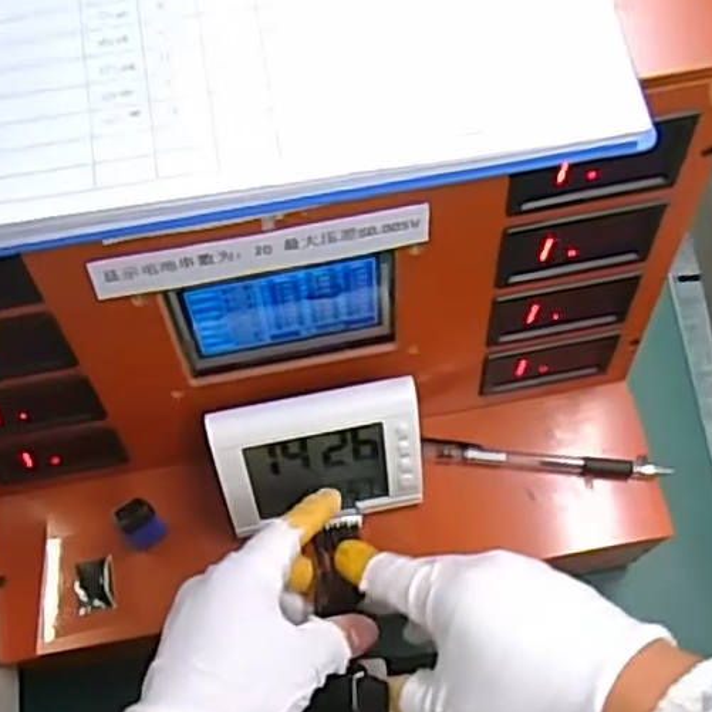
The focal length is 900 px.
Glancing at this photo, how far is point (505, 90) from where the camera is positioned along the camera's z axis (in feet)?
1.222

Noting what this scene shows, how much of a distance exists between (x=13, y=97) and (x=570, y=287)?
278mm

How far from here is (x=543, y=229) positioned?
0.440 meters

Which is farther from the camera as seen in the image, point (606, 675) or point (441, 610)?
point (441, 610)

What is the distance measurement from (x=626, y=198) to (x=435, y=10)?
122mm

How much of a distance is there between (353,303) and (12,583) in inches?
10.51

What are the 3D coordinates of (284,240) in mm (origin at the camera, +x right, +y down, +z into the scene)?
(-32, -49, 409)

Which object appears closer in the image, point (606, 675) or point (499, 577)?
point (606, 675)

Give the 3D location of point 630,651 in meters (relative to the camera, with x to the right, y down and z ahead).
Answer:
(0.106, 0.115, 0.338)

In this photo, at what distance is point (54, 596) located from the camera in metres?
0.524

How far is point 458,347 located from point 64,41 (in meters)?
0.278

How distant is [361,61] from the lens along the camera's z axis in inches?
14.80

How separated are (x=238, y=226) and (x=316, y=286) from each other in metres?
0.061

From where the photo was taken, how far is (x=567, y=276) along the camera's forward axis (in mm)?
472

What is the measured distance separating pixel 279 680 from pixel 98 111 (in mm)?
245

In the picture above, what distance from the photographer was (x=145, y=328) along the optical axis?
43.8cm

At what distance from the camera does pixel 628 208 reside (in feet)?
1.440

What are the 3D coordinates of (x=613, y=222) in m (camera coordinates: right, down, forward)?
(0.123, -0.061, 0.449)

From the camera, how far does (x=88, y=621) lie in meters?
0.526

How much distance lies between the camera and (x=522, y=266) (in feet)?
1.494
